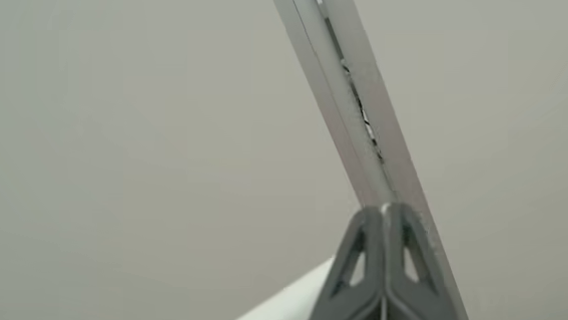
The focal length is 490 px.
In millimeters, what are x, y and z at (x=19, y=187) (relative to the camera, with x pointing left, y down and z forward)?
(317, 34, 668)

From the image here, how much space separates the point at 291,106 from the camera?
499mm

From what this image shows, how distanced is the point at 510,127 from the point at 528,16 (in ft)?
0.31

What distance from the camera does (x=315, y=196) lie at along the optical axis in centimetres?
52.4

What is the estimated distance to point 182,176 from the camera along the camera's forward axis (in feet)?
1.89

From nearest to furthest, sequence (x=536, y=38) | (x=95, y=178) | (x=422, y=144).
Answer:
1. (x=536, y=38)
2. (x=422, y=144)
3. (x=95, y=178)

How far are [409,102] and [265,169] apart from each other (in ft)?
0.56

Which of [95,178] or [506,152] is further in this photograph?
[95,178]

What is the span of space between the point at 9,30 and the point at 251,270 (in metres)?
0.37

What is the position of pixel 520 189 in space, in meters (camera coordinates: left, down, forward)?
(-0.218, 0.027, 0.428)

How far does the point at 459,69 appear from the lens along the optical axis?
1.361ft

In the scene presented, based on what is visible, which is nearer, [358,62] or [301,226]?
[358,62]

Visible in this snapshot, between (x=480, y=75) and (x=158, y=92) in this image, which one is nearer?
(x=480, y=75)

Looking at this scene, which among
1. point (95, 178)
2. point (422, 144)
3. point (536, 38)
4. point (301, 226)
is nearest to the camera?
point (536, 38)

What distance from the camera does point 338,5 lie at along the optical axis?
17.52 inches

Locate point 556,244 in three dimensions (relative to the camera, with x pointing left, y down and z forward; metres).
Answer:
(-0.259, 0.081, 0.434)

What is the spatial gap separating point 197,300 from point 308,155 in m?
0.26

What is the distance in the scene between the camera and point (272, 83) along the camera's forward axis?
1.630 ft

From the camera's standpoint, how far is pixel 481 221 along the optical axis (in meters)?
0.46

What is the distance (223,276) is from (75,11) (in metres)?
0.33

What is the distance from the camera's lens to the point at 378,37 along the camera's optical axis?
0.44 m

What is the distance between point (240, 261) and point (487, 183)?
0.30 metres

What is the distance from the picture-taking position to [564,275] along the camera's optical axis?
44.2cm
